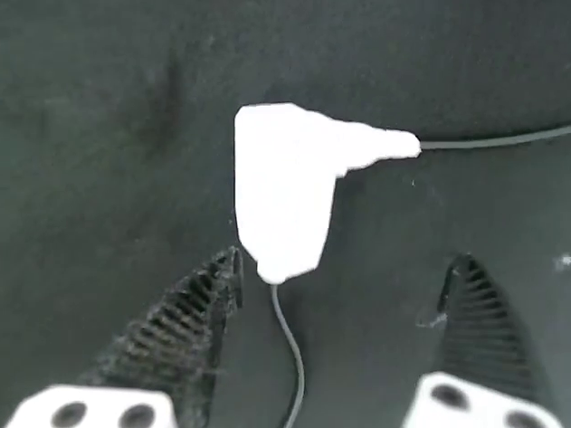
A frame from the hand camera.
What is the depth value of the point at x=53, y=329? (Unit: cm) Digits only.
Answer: 16.0
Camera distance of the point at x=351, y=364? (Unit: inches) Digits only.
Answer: 7.6
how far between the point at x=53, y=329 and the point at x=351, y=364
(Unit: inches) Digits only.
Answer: 5.0
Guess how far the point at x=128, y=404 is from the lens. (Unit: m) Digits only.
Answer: 0.073
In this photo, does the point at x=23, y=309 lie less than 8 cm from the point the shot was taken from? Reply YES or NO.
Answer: NO
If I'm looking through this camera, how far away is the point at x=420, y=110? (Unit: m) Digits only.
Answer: 0.150
